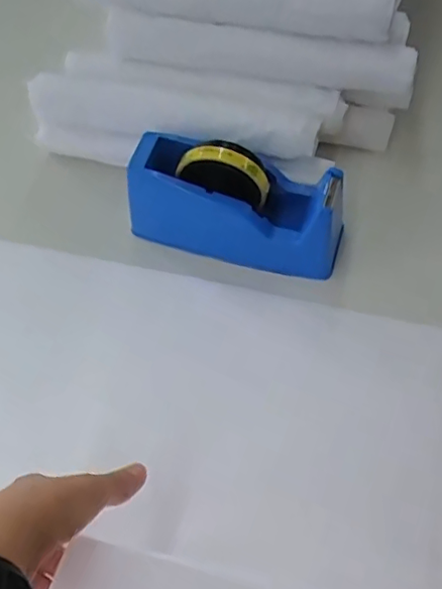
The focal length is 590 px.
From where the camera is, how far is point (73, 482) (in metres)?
0.34

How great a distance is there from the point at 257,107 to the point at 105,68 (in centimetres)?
15.4

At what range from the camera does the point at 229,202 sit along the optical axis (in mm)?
495

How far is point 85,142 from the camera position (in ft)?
1.95

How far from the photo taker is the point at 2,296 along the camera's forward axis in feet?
1.81

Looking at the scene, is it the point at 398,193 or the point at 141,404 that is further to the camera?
the point at 398,193

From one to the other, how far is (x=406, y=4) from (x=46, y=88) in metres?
0.42

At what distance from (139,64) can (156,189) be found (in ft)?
0.44

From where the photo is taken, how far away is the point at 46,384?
52.9cm

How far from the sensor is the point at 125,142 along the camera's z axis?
1.911 ft

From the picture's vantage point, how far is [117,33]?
54.7cm

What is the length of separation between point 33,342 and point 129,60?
28.0 centimetres

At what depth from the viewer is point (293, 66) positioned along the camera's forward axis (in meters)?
0.52

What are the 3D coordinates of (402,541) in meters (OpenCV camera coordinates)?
(0.135, 0.184, 0.445)

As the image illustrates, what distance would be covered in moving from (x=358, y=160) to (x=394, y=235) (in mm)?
83

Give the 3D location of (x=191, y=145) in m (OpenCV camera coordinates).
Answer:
(-0.026, -0.130, 0.512)

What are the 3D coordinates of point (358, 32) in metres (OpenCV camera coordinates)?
(0.115, -0.219, 0.486)

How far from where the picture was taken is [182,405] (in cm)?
50.3

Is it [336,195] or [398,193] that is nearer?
[336,195]

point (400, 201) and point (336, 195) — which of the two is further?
point (400, 201)

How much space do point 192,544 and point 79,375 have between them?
0.591 ft
